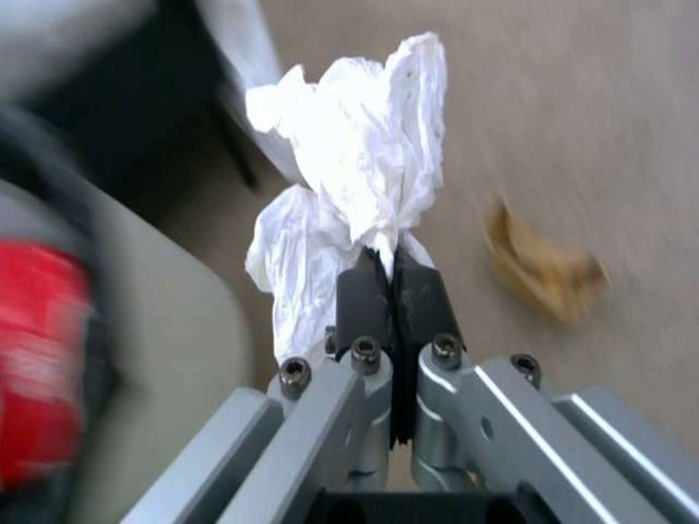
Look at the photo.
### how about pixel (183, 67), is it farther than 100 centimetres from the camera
No.

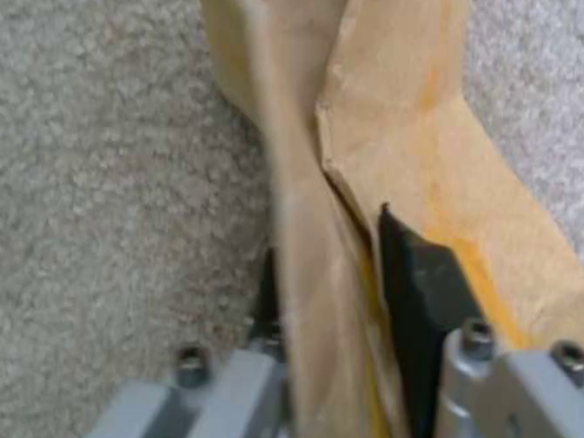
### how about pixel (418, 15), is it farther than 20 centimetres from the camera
No.

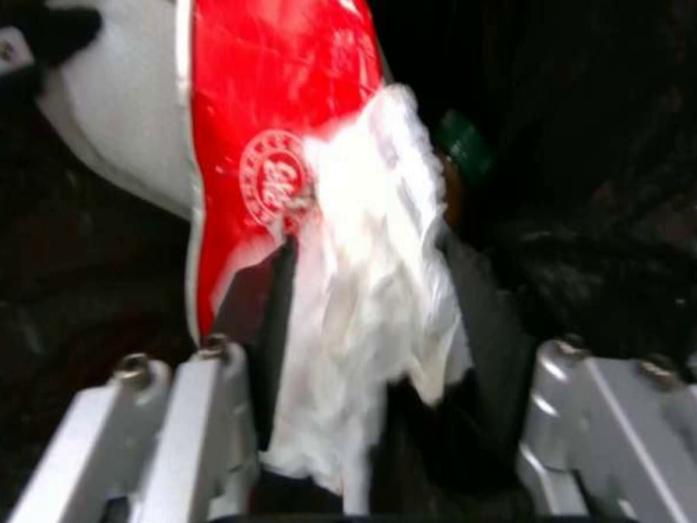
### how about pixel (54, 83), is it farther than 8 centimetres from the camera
Yes.

